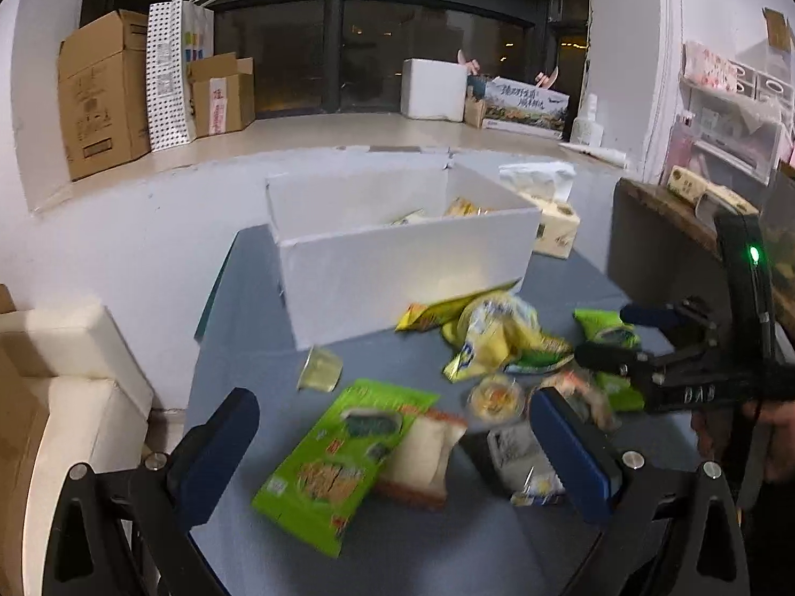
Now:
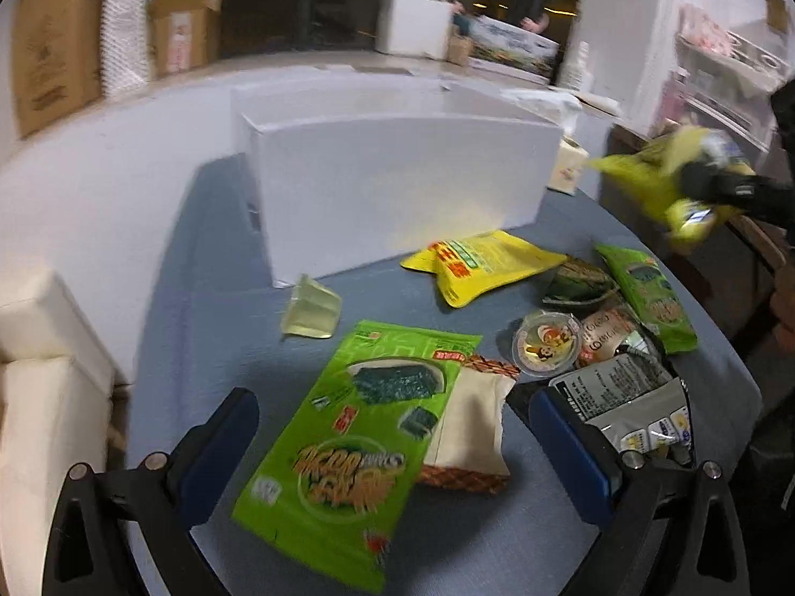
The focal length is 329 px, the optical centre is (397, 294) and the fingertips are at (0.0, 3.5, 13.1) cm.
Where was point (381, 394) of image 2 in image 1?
[360, 432]
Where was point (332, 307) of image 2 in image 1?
[335, 368]
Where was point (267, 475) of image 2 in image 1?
[278, 477]
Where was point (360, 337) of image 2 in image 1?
[353, 391]
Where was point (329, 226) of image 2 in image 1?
[337, 307]
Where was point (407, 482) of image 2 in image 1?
[364, 488]
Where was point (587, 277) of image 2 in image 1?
[547, 346]
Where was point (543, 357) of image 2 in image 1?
[492, 412]
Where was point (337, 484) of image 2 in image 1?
[322, 485]
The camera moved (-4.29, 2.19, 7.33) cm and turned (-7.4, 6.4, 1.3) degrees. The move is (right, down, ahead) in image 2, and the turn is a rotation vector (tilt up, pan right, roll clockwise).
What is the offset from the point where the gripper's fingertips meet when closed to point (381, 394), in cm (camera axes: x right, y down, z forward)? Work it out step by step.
Same point in image 1: (360, 432)
Lens distortion: small
Without the rotation = (360, 432) rotated by (7.4, -6.4, -1.3) degrees = (327, 387)
Parallax in x = 327 - 381 = -54 px
Pixels from centre = 327 - 397 = -70 px
Depth = (focal length * move right - pixels from centre * move ahead) / parallax = (329 * (-4.29) - (-70) * 7.33) / (-54) = (-1411.41 - (-513.1)) / (-54) = -898.31 / (-54) = 16.6 cm
Right of the camera ≈ -0.8 cm
Down from the camera ≈ 5.2 cm
From the fingertips = (right, down, depth) - fingertips = (-0.8, 5.2, 16.6) - (0.0, 3.5, 13.1) = (-0.8, 1.7, 3.5) cm
Is that point where the fingertips would close? no
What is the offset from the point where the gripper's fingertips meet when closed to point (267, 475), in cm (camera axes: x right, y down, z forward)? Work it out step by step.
Same point in image 1: (278, 477)
Lens distortion: too large to triangulate
Depth ≈ 12.6 cm
Right of the camera ≈ -5.9 cm
Down from the camera ≈ 8.3 cm
From the fingertips = (right, down, depth) - fingertips = (-5.9, 8.3, 12.6) - (0.0, 3.5, 13.1) = (-5.9, 4.8, -0.5) cm
Is that point where the fingertips would close? no
